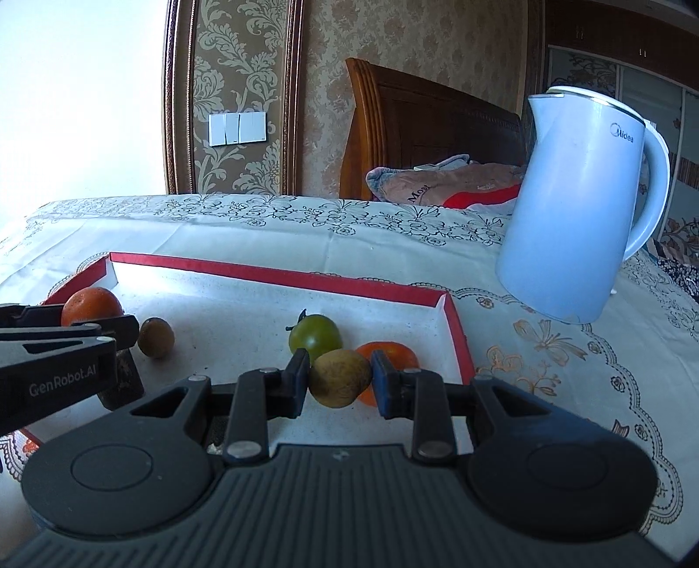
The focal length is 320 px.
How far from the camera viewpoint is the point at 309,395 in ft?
0.620

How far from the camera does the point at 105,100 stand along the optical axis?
22.47 inches

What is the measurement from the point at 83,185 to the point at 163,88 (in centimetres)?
33.1

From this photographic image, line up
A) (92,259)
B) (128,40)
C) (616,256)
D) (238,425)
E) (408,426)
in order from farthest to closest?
(128,40), (92,259), (616,256), (408,426), (238,425)

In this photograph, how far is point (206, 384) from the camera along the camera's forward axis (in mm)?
84

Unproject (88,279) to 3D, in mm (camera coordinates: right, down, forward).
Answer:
(-232, 3, 234)

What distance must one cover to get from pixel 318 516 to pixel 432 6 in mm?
1751

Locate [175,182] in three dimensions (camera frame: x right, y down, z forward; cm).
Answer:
(-42.9, -24.6, 75.2)

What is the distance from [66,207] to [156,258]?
0.487 m

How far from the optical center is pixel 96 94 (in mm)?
547

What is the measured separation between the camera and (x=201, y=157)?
78.1cm

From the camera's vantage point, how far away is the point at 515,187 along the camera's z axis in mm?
1321

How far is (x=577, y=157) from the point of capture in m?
0.230

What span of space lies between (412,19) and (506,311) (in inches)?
55.62

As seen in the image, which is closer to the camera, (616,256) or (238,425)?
(238,425)

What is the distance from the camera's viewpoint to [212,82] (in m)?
0.701

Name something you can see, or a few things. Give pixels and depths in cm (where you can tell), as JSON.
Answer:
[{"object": "green tomato", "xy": [316, 337], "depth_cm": 19.7}, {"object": "orange-red tomato", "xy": [393, 356]}, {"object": "tray", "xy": [280, 272], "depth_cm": 25.7}, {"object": "yellow-brown fruit", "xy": [339, 378], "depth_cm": 12.3}, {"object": "brown fruit", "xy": [156, 337], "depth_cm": 19.5}]

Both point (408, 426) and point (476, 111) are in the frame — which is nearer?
point (408, 426)
